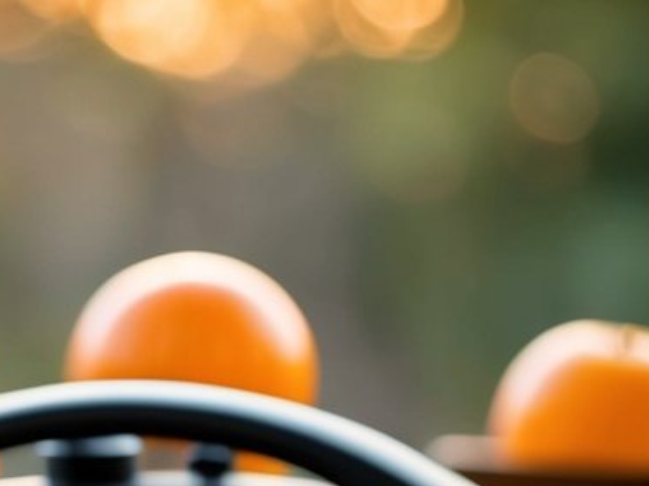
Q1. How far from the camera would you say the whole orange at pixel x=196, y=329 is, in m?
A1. 1.29 meters

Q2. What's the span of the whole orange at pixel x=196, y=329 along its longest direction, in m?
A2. 0.08 meters

